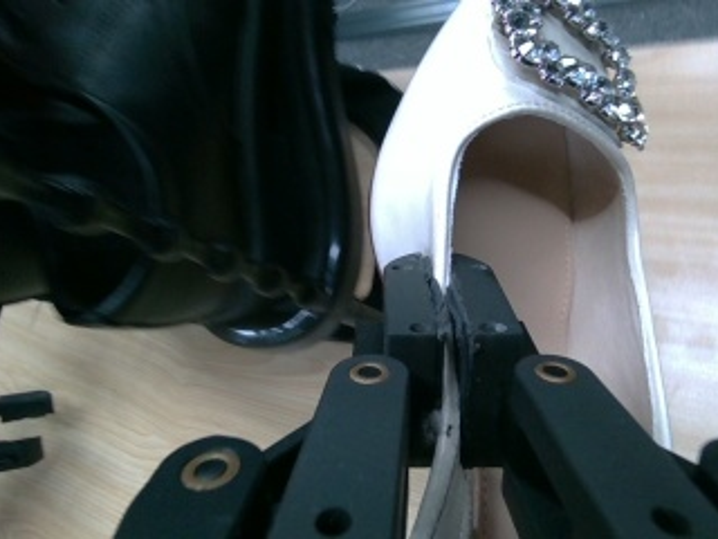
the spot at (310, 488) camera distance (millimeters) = 52
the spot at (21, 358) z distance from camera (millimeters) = 563
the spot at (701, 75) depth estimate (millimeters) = 285
